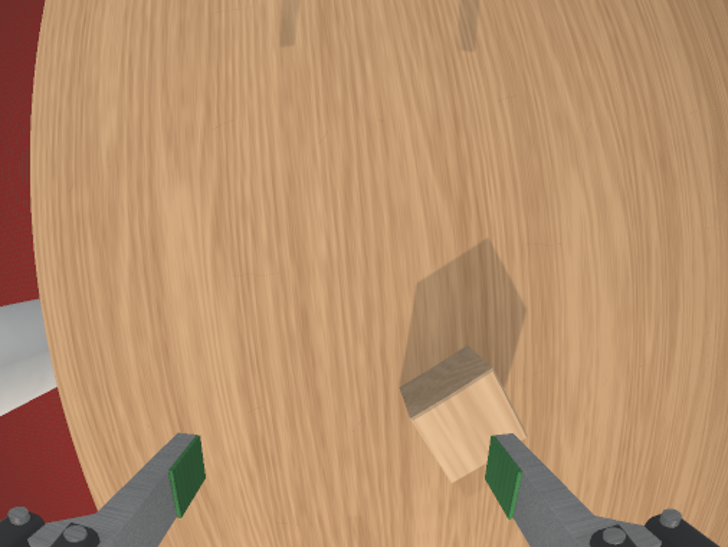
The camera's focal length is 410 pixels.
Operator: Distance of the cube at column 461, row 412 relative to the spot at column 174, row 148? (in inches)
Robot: 8.4 in or so.
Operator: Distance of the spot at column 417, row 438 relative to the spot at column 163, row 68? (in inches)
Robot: 11.0 in or so.
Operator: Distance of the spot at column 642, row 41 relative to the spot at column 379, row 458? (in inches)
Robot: 13.7 in or so.
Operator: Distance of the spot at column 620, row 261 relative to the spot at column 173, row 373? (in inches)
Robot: 11.5 in or so.
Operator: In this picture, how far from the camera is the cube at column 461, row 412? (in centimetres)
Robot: Around 18.3 cm.
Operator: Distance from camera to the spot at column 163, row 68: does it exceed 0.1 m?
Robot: Yes
